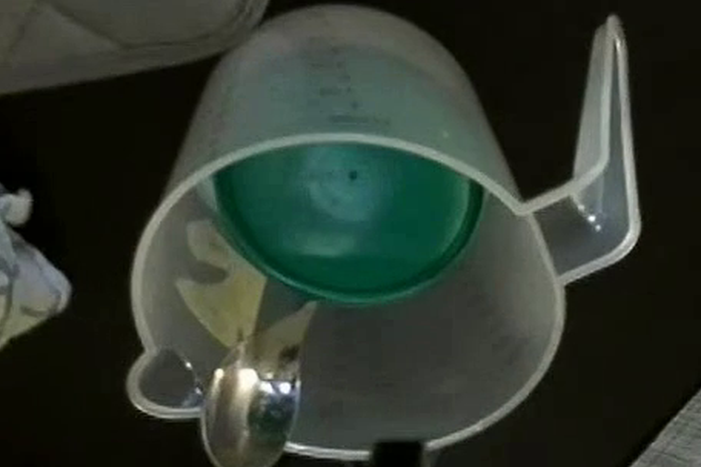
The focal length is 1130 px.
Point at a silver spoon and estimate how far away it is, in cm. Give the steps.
Position in the image: (254, 381)
Endpoints: (210, 379), (299, 395)
Apparent size = √((299 − 210)² + (395 − 379)²) = 90 px
Actual size ≈ 3.1 cm
Distance = focal length × actual size / apparent size = 1130 × 3.1 / 90 = 38.9 cm
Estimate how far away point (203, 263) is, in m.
0.36
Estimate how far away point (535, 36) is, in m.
0.42
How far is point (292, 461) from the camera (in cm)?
50.4
